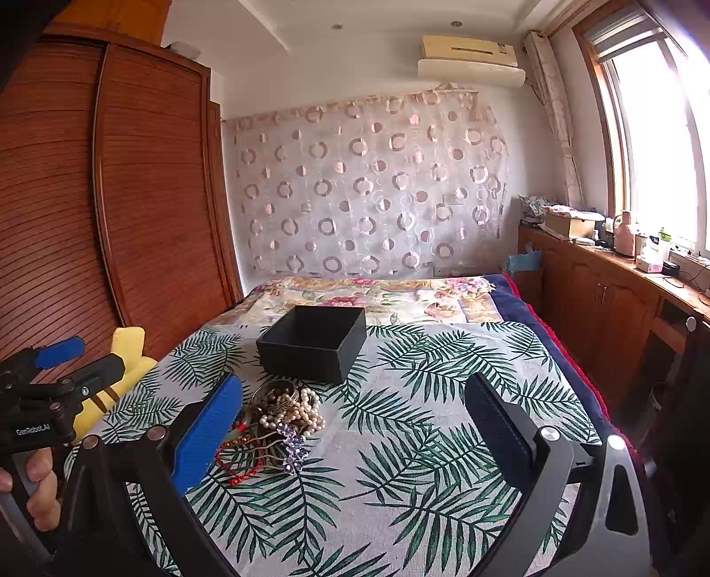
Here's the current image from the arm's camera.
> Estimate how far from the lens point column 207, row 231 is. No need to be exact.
125 centimeters
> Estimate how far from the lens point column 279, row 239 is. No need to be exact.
227 centimeters
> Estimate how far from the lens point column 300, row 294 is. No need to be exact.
146 centimeters
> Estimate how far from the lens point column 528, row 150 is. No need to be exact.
167 centimeters
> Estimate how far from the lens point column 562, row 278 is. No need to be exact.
134 centimeters
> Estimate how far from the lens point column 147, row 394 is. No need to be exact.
34 centimeters
